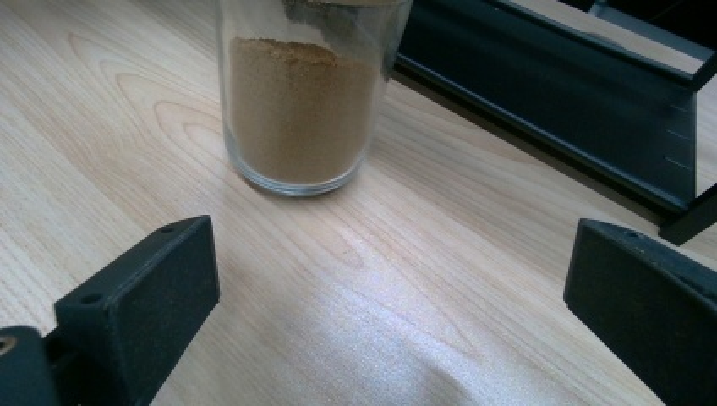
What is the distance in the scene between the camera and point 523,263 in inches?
4.31

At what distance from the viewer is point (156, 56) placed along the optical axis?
0.143 meters

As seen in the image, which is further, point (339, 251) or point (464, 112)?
point (464, 112)

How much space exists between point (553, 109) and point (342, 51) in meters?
0.116

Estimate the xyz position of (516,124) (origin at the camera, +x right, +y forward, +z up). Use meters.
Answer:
(0.062, 0.143, 0.031)

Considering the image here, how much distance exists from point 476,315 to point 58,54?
0.164m

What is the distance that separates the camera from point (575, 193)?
5.35 inches

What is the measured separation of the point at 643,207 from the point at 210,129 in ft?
0.514

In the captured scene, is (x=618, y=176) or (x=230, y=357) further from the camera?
(x=618, y=176)

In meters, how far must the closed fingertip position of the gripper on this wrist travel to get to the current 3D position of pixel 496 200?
0.041

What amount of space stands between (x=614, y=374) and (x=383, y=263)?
6.4 centimetres

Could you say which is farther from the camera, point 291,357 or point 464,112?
point 464,112

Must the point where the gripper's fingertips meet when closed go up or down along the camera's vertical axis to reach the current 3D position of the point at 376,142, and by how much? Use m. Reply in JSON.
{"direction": "up", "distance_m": 0.028}

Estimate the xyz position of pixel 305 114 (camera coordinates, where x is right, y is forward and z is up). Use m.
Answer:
(-0.012, 0.084, 0.020)

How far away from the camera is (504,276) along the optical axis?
105mm

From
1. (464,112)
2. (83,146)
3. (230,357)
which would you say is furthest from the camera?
(464,112)

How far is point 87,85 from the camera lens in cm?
12.3

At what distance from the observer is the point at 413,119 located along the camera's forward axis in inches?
5.84

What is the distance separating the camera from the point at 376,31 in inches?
2.97

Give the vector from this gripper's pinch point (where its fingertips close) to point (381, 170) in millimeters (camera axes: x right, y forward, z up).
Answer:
(-1, 12, 18)

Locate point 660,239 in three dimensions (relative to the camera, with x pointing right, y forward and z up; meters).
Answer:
(0.103, 0.124, -0.012)

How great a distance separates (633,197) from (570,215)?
0.029 m

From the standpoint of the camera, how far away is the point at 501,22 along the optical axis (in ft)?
0.707

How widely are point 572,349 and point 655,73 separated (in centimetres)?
19.9

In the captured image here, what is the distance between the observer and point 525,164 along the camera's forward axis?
14.1 centimetres

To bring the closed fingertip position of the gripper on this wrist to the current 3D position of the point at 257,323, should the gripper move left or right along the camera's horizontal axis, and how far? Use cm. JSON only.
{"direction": "left", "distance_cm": 3.1}

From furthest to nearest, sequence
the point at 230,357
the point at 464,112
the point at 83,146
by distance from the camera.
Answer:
the point at 464,112
the point at 83,146
the point at 230,357
